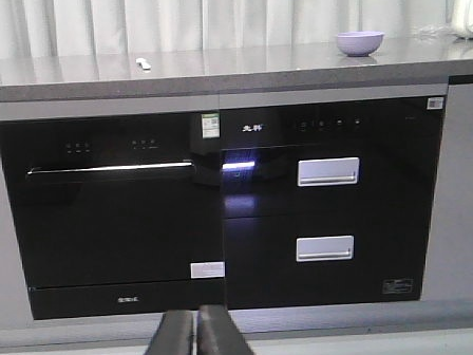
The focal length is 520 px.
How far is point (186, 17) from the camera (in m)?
1.857
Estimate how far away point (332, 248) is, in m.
1.505
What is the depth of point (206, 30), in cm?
187.3
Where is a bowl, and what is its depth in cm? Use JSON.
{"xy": [356, 43], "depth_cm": 151.3}
